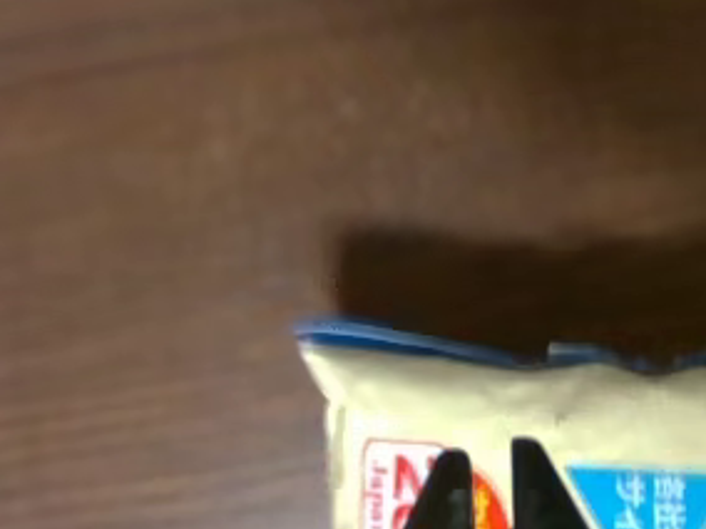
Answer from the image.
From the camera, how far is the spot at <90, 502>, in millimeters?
~231 millimeters
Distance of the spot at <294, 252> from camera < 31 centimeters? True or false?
true
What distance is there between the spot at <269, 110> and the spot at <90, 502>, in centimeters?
~11.6 centimeters
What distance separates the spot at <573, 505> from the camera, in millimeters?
~74 millimeters
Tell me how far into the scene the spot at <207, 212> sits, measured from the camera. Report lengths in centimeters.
~22.1 centimeters
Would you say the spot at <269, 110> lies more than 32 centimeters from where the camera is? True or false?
false
